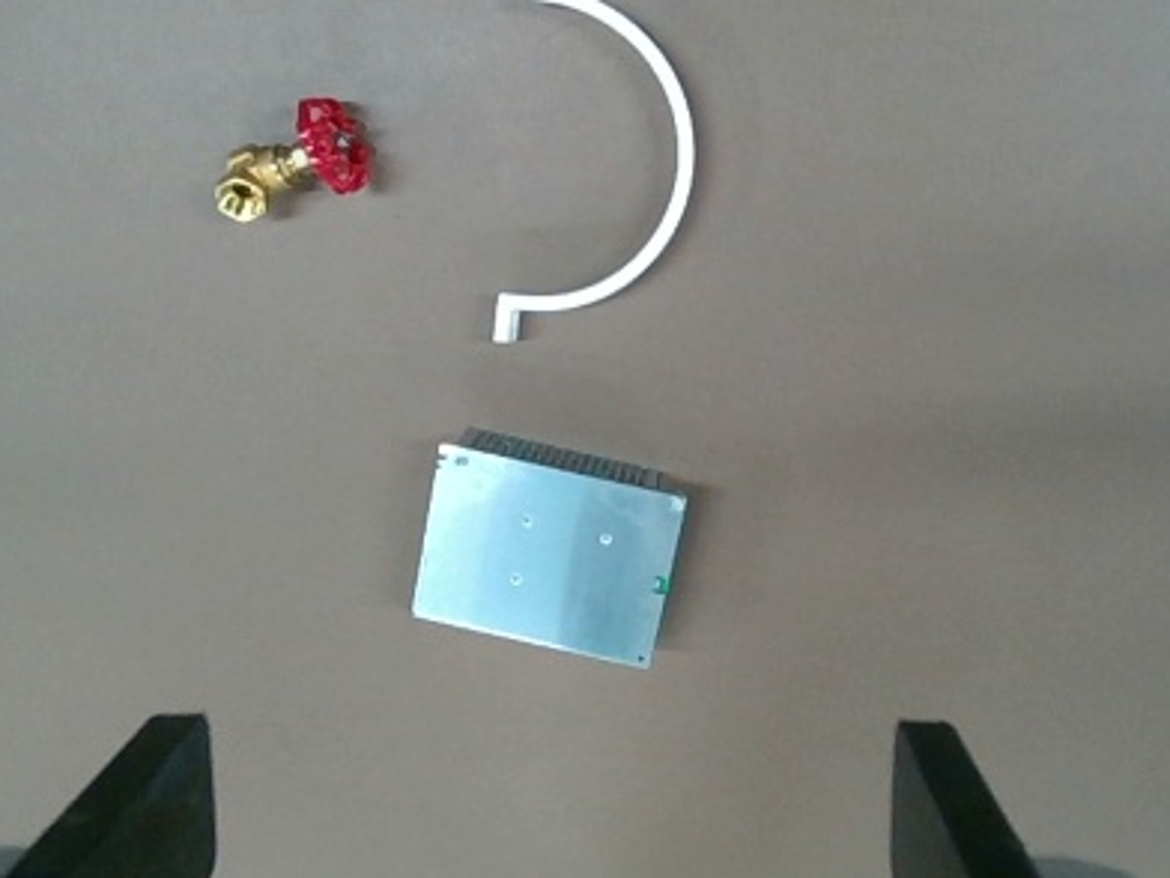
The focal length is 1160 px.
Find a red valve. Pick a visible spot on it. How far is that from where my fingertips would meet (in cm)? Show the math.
Where the fingertips would meet: pixel (552, 784), depth ≈ 16.4 cm
Red valve: pixel (326, 126), depth ≈ 57.1 cm
Ahead = object depth - fingertip depth = 57.1 - 16.4 = 40.7 cm
Right of the fingertips ≈ -13.7 cm
Down from the fingertips ≈ -17.1 cm
Total distance = sqrt(ahead^2 + right^2 + down^2) = sqrt(40.7^2 + (-13.7)^2 + (-17.1)^2) = 46.2 cm
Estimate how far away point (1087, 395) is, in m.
0.602
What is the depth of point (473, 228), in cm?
61.1
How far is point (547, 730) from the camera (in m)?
0.658
